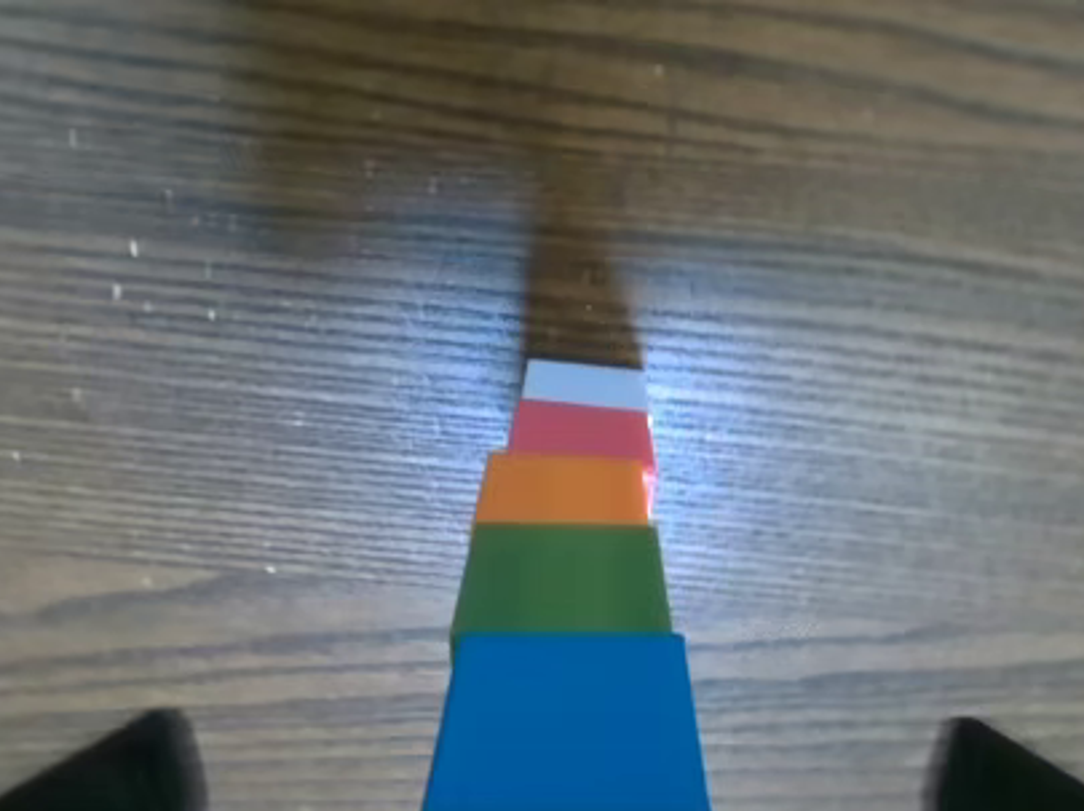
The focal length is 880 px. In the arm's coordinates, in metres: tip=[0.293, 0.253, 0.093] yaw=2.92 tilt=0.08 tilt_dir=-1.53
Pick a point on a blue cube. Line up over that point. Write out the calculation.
Blue cube: at (552, 683)
Going straight down, the gripper lands at: (563, 711)
Error right in the picture ≈ -0.002 m
Error up in the picture ≈ 0.003 m
Picture right, in the arm's axes = (cos(yaw), sin(yaw)) = (cos(2.92), sin(2.92)) = (-0.976, 0.220)
Picture up, in the arm's axes = (-sin(yaw), cos(yaw)) = (-0.220, -0.976)
Move = error right × picture right + error up × picture up = -0.002 × (-0.976, 0.220) + 0.003 × (-0.220, -0.976) = (0.001, -0.003) m
New position = tip + move = (0.293, 0.253) + (0.001, -0.003) = (0.294, 0.250) m
Length of the move = √(0.001² + (-0.003)²) = 0.003 m
Already lined up (within 0.02 m)? 0.003 < 0.02, so yes
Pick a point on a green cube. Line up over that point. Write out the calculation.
Green cube: at (558, 576)
Going straight down, the gripper lands at: (563, 711)
Error right in the picture ≈ -0.002 m
Error up in the picture ≈ 0.007 m
Picture right, in the arm's axes = (cos(yaw), sin(yaw)) = (cos(2.92), sin(2.92)) = (-0.976, 0.220)
Picture up, in the arm's axes = (-sin(yaw), cos(yaw)) = (-0.220, -0.976)
Move = error right × picture right + error up × picture up = -0.002 × (-0.976, 0.220) + 0.007 × (-0.220, -0.976) = (0.000, -0.007) m
New position = tip + move = (0.293, 0.253) + (0.000, -0.007) = (0.293, 0.246) m
Length of the move = √(0.000² + (-0.007)²) = 0.007 m
Already lined up (within 0.02 m)? 0.007 < 0.02, so yes
